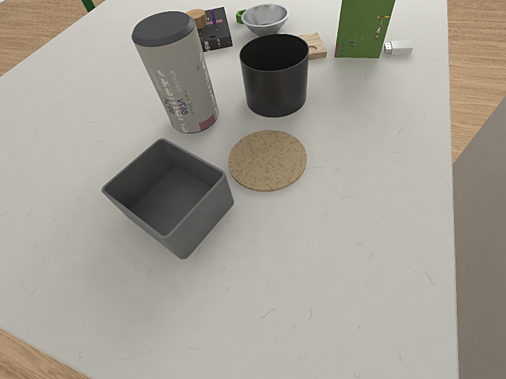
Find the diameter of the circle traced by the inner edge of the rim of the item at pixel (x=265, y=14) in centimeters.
7 centimeters
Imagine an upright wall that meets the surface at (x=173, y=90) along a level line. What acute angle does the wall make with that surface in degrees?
0 deg
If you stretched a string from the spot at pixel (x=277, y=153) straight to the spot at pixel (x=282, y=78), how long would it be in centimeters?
8 centimeters
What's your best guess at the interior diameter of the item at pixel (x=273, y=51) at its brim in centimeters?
8 centimeters
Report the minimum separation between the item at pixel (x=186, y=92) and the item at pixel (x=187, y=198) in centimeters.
5 centimeters
